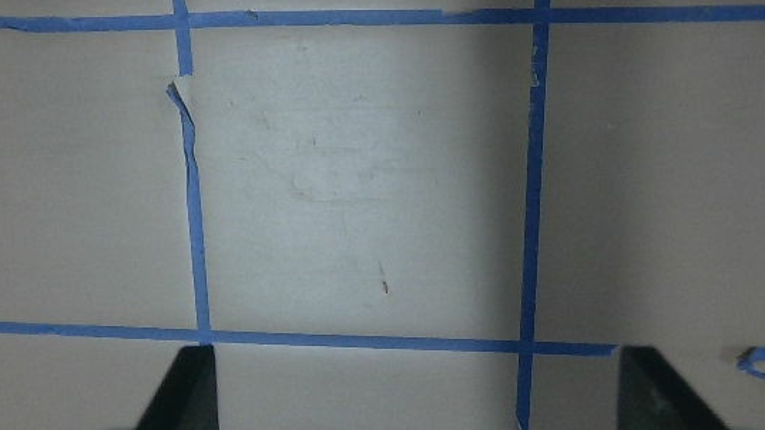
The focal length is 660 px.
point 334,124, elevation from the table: 0.0 centimetres
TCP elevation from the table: 29.6 centimetres
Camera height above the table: 44.0 centimetres
